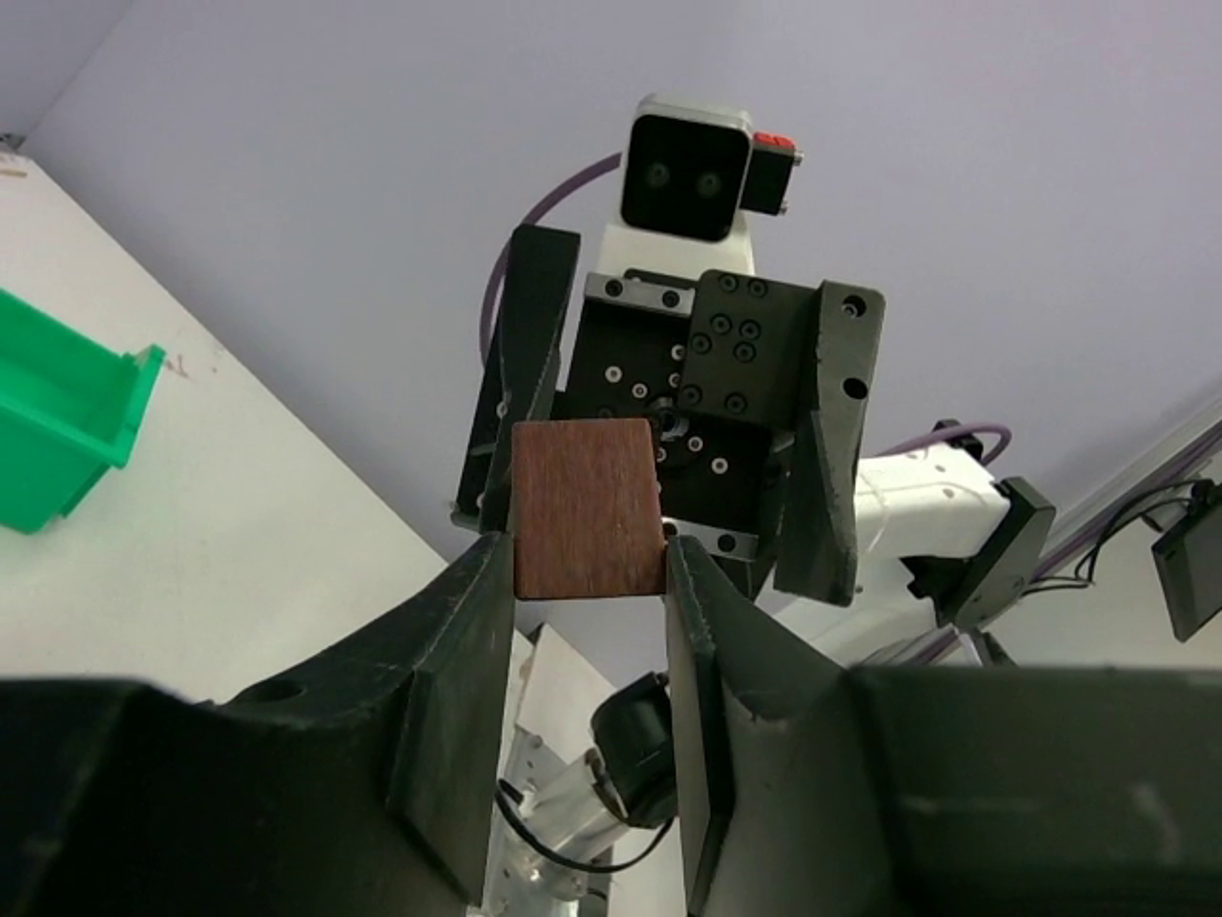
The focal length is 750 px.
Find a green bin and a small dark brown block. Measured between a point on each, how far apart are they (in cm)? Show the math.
Green bin: pixel (73, 400), depth ≈ 52.2 cm
Small dark brown block: pixel (587, 511), depth ≈ 15.3 cm
Offset in the image plane ≈ 38.7 cm
Depth offset = 52.2 - 15.3 = 36.9 cm
Distance = √(offset in the image plane² + depth offset²) = √(38.7² + 36.9²) = 53.5 cm
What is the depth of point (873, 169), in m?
0.719
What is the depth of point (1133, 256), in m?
0.732
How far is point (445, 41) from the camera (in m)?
0.702
